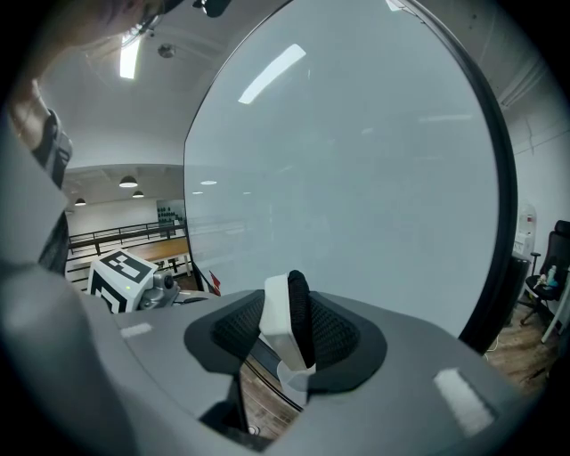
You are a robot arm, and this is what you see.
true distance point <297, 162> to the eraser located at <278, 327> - 17 centimeters
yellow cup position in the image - not in view
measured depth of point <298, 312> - 9 centimeters
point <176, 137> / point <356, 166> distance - 307 centimeters
